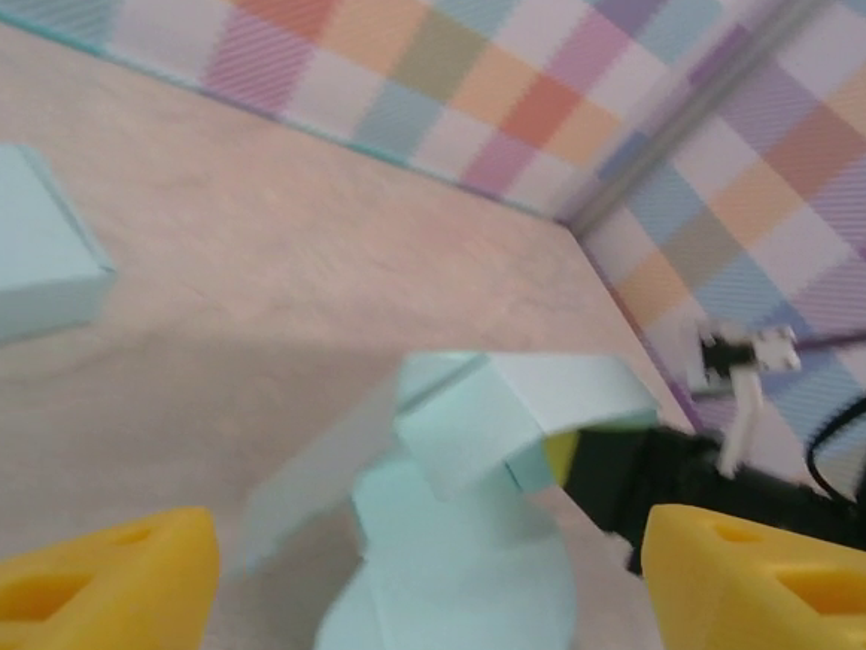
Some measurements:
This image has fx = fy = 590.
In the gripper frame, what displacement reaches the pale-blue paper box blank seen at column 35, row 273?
19.5 cm left, then 3.5 cm down, then 20.2 cm forward
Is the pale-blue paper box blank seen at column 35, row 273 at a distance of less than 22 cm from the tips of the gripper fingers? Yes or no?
no
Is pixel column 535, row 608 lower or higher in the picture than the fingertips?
lower
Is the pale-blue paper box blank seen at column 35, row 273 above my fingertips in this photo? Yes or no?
yes
